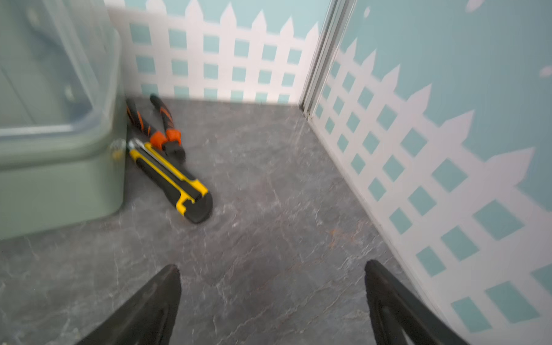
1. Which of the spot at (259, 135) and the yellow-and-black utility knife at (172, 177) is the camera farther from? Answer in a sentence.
Seen from the camera, of the spot at (259, 135) and the yellow-and-black utility knife at (172, 177) the further one is the spot at (259, 135).
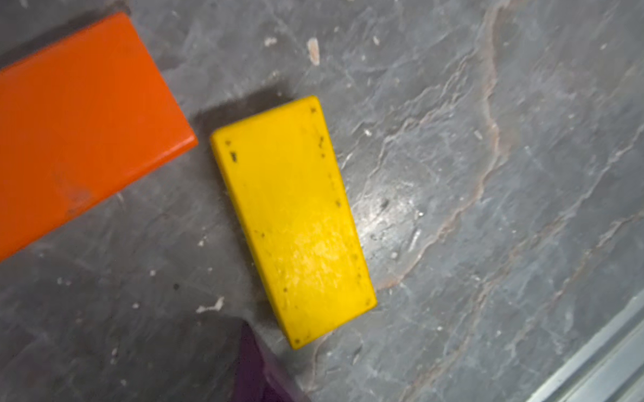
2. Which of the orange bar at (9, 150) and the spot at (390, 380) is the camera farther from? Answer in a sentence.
Seen from the camera, of the orange bar at (9, 150) and the spot at (390, 380) the further one is the spot at (390, 380).
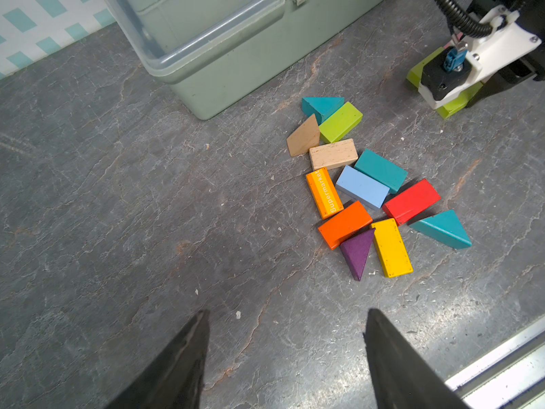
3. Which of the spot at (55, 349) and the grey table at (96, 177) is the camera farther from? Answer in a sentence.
Seen from the camera, of the spot at (55, 349) and the grey table at (96, 177) the further one is the grey table at (96, 177).
